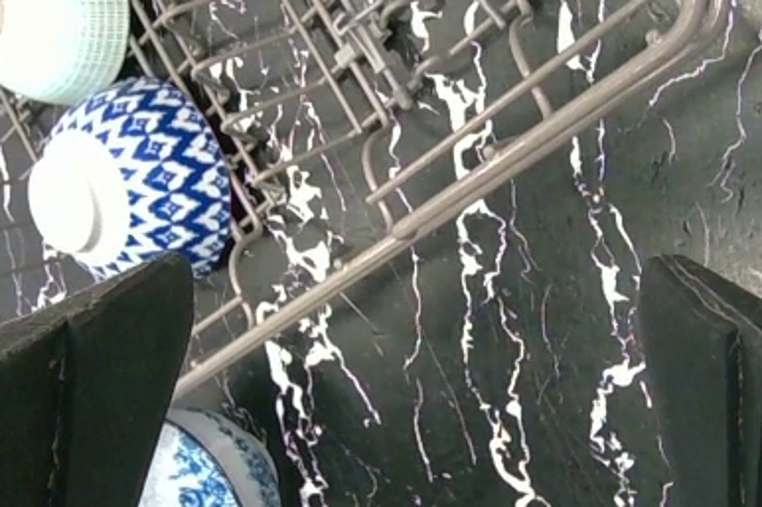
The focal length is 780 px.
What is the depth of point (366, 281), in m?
0.381
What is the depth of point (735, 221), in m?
0.290
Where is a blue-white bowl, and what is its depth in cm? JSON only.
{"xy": [129, 186], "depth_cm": 37.3}
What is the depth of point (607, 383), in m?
0.328
